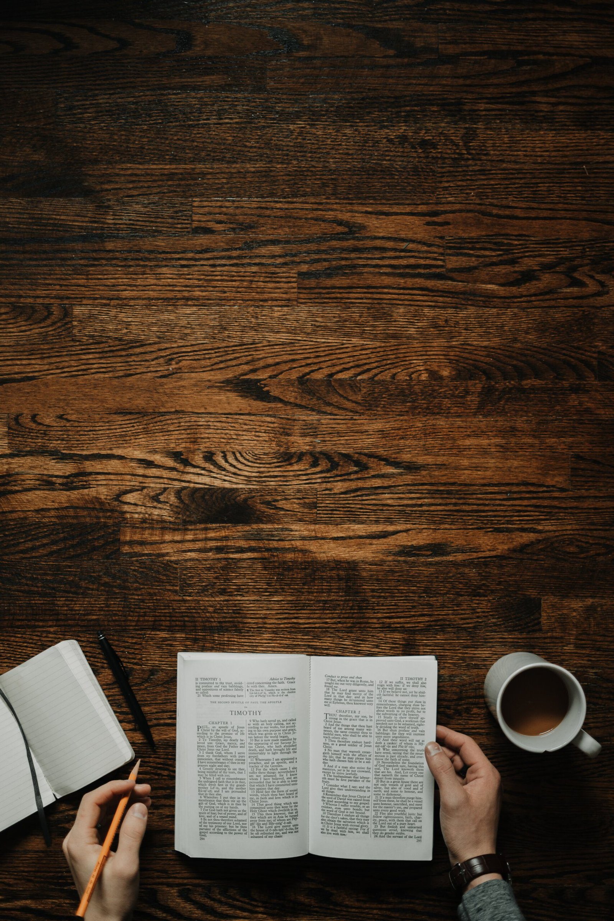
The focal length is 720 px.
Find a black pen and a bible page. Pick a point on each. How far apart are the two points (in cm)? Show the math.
Black pen: at (125, 687), depth: about 75.9 cm
Bible page: at (241, 756), depth: about 74.3 cm
Gap in the image plane: about 14.0 cm
Depth gap = 75.9 - 74.3 = 1.6 cm
Distance = sqrt(gap in the image plane^2 + depth gap^2) = sqrt(14.0^2 + 1.6^2) = 14.1 cm
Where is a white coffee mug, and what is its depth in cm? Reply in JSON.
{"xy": [563, 727], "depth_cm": 70.6}
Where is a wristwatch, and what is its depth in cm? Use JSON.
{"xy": [479, 869], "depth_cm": 68.2}
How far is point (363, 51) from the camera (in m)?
0.80
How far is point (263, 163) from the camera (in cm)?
80.3
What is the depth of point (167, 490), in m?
0.78
